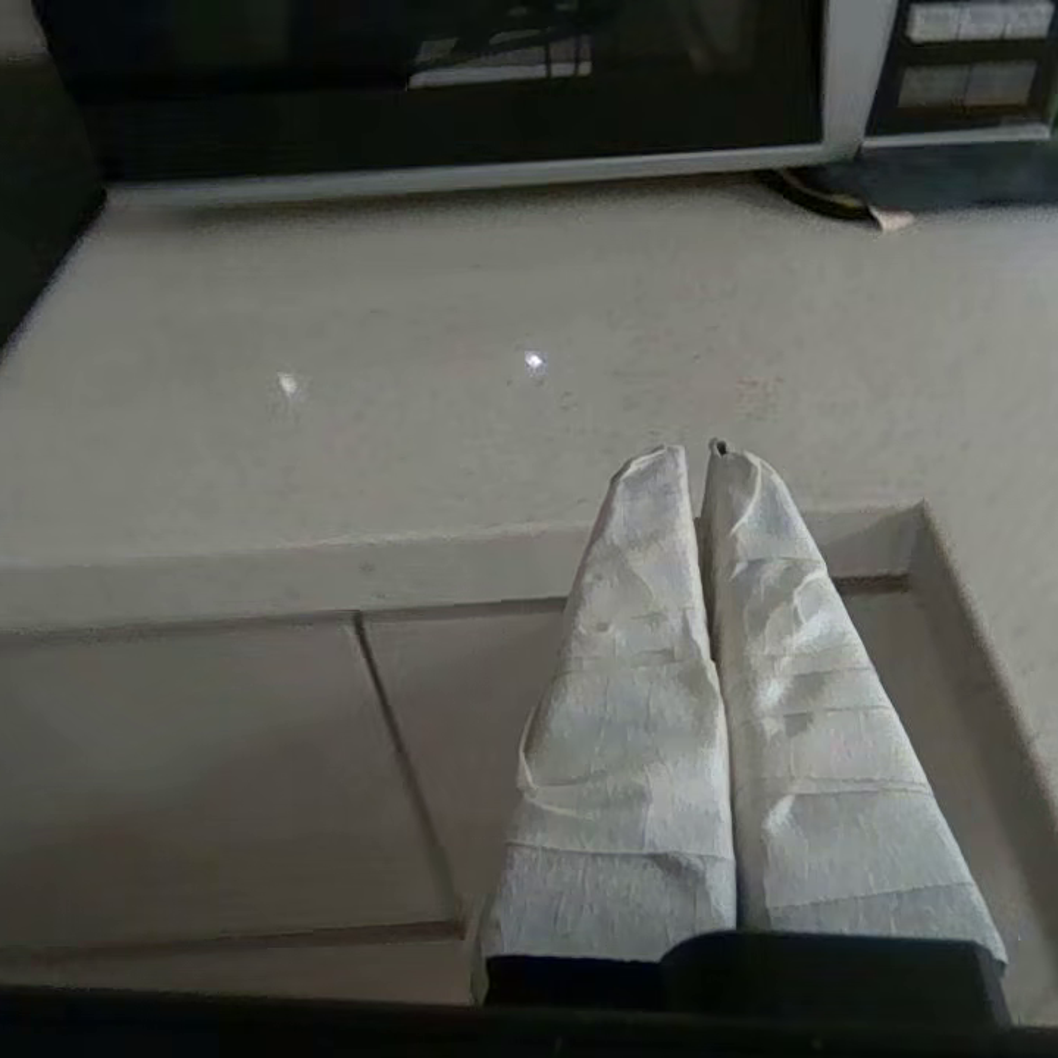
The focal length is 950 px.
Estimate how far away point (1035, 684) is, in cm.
29.1
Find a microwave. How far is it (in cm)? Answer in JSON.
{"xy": [252, 100], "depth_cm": 44.4}
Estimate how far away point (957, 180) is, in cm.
48.7
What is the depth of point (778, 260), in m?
0.460
